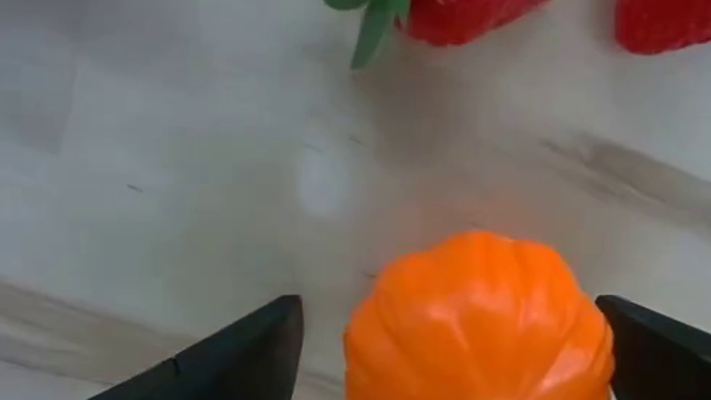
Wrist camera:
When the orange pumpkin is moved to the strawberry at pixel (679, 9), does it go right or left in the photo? right
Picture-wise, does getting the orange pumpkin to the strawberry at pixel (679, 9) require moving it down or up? up
